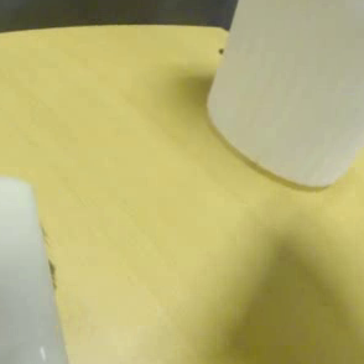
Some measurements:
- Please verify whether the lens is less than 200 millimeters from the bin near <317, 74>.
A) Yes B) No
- B
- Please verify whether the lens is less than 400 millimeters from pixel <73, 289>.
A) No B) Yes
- B
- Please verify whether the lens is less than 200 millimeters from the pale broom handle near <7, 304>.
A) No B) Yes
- B
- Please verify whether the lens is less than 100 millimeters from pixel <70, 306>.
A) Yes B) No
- B
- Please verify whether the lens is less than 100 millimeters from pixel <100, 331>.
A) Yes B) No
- B
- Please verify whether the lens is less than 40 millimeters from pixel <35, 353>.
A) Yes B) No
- B
